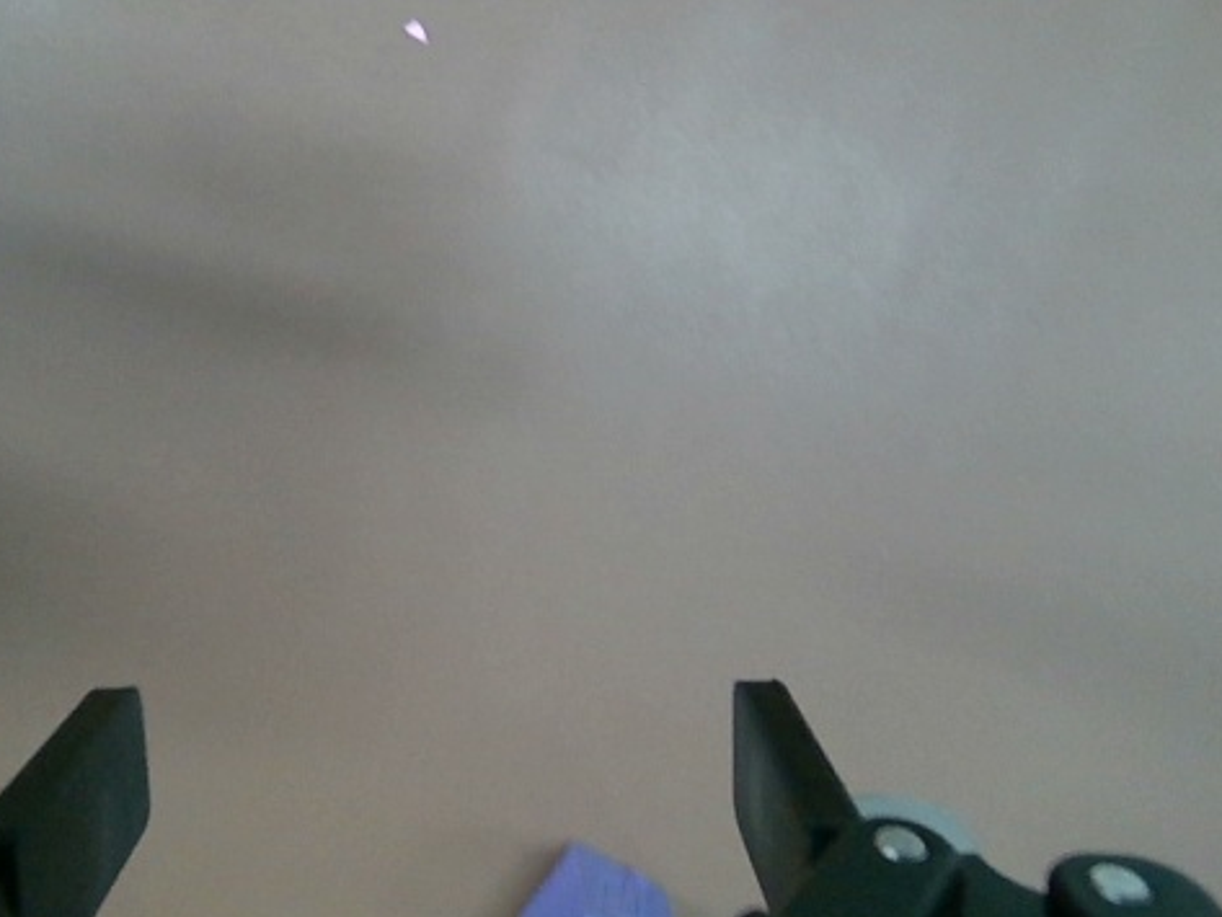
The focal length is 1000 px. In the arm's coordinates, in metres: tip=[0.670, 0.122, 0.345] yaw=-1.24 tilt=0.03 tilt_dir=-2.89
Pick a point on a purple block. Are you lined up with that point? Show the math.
Purple block: pixel (595, 902)
Going straight down, the gripper lands at: (480, 351)
Gap right in the picture ≈ 0.054 m
Gap up in the picture ≈ -0.282 m
Picture right, in the arm's axes = (cos(yaw), sin(yaw)) = (cos(-1.24), sin(-1.24)) = (0.325, -0.946)
Picture up, in the arm's axes = (-sin(yaw), cos(yaw)) = (0.946, 0.325)
Move = gap right * picture right + gap up * picture up = 0.054 * (0.325, -0.946) + (-0.282) * (0.946, 0.325) = (-0.249, -0.143) m
Goal = tip + move = (0.670, 0.122) + (-0.249, -0.143) = (0.421, -0.021) m
Distance to move = sqrt((-0.249)^2 + (-0.143)^2) = 0.287 m
Lined up (within 0.02 m)? 0.287 >= 0.02, so no
